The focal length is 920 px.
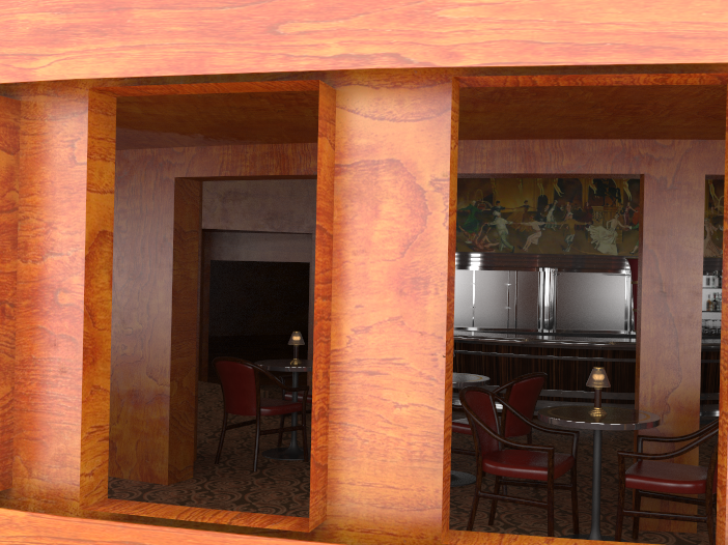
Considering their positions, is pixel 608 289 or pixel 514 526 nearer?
pixel 514 526

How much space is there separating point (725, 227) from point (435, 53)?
103 centimetres

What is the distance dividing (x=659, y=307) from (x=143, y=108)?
9.89ft

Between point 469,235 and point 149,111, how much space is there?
33.6ft

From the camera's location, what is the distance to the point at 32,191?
348 cm

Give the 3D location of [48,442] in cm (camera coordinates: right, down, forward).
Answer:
(-115, 62, 345)

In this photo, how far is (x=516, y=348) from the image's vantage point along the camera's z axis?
12010mm

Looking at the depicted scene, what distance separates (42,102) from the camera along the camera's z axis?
3469 mm

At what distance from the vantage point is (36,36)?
321 cm

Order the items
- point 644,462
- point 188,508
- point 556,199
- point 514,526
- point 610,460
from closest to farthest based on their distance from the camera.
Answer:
point 188,508 < point 644,462 < point 514,526 < point 610,460 < point 556,199

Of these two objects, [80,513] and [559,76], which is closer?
[559,76]

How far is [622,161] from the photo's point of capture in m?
5.22

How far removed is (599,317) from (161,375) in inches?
393

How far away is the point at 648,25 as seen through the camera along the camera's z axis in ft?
8.61

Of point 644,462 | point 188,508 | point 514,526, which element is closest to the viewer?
point 188,508

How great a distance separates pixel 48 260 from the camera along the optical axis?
11.3 feet

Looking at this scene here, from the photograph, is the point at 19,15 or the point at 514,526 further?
the point at 514,526

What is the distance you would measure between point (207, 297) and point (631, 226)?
690 centimetres

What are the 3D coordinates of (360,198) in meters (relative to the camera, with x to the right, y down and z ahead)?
(-0.01, -0.25, 3.06)

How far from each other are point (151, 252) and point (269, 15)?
3.62m

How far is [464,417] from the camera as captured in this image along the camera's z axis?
11907mm

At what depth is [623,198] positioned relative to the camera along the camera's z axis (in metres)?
14.6

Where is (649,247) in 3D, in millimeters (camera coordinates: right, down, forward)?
(1639, -146, 5186)
